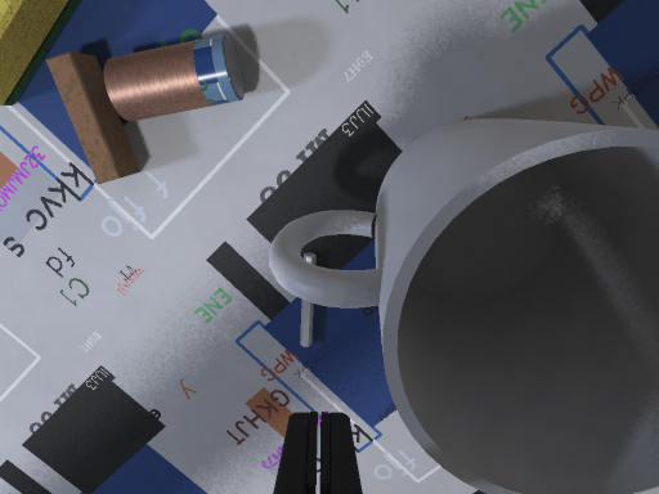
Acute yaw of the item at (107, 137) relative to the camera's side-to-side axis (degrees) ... 74
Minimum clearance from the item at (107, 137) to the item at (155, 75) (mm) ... 10
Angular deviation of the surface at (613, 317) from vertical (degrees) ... 1
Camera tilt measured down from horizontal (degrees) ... 73
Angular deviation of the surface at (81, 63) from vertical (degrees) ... 1
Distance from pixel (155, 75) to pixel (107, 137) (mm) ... 37
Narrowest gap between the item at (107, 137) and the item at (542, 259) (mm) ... 82
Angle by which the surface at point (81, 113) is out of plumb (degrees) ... 90
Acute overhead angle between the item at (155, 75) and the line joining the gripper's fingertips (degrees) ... 11
